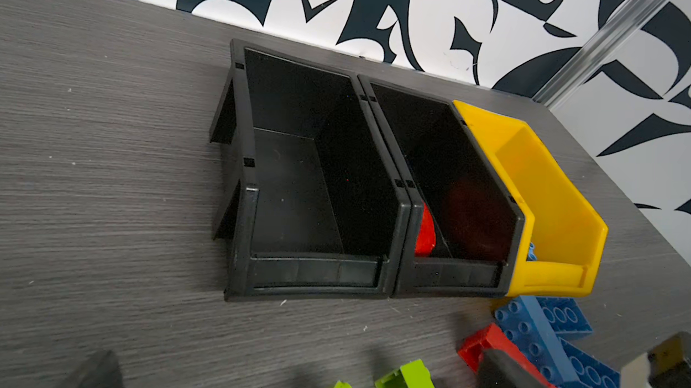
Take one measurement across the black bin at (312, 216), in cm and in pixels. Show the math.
True size ~ 19.1 cm
Edge pixels: (308, 65), (312, 296)
Size in the image = sqrt((312 - 308)**2 + (296 - 65)**2) = 231 px
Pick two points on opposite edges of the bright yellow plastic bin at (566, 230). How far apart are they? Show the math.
True size ~ 18.9 cm
Edge pixels: (518, 119), (566, 295)
Size in the image = sqrt((566 - 518)**2 + (295 - 119)**2) = 182 px
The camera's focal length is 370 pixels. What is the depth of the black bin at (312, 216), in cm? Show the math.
Distance from the camera = focal length * true size / size in the image = 370 * 19.1 / 231 = 30.6 cm
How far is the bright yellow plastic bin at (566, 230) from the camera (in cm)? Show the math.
Distance from the camera = focal length * true size / size in the image = 370 * 18.9 / 182 = 38.4 cm
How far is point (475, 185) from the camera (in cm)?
34.1
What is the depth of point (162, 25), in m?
0.429
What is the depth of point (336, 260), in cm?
25.3
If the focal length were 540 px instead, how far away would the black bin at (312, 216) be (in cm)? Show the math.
Distance from the camera = focal length * true size / size in the image = 540 * 19.1 / 231 = 44.6 cm
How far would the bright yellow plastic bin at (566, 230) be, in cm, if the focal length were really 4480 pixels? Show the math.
Distance from the camera = focal length * true size / size in the image = 4480 * 18.9 / 182 = 465.2 cm
